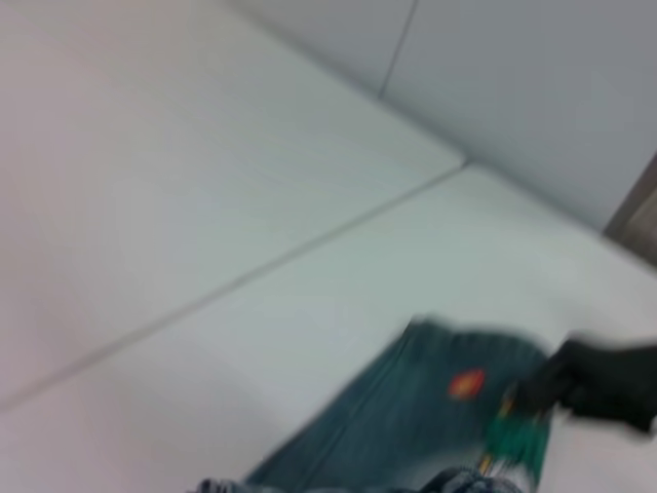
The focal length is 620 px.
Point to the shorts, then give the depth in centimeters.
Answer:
[411, 411], 47.6 centimeters

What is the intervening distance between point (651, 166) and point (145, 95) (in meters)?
0.637

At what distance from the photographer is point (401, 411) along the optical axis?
18.63 inches

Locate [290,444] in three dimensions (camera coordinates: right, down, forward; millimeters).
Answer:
(-21, 132, 426)

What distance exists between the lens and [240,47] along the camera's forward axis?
3.088ft

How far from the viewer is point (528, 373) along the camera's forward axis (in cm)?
54.7

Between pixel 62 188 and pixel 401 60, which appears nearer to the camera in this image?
pixel 62 188

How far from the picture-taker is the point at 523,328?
1.957 feet

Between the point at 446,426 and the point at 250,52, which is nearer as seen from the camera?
the point at 446,426

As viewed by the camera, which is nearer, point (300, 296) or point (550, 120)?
point (300, 296)

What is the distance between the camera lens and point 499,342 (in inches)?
22.36

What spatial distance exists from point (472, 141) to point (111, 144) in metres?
0.511

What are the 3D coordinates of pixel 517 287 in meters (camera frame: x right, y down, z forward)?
(0.203, 0.039, 0.648)

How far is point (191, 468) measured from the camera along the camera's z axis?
0.395 metres

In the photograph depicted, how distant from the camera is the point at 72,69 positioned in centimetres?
75.3

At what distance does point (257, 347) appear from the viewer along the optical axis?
1.597 feet

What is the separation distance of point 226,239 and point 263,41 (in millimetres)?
515

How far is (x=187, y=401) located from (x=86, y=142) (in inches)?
13.15
